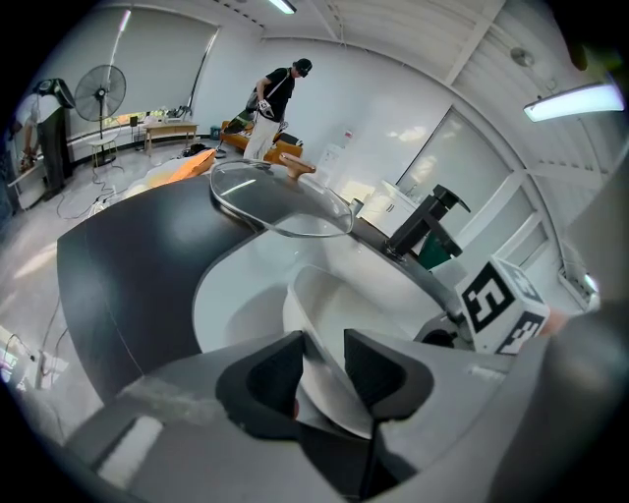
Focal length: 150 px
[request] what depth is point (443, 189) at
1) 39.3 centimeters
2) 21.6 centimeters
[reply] 2
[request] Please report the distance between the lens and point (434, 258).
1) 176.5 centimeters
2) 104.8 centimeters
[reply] 1
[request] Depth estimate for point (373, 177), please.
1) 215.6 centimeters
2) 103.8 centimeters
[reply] 1
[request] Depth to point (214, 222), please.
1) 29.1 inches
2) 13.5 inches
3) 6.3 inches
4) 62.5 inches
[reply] 3
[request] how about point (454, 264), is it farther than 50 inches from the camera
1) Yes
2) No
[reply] 2
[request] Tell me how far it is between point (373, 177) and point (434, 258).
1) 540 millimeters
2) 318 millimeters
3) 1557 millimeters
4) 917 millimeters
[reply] 3
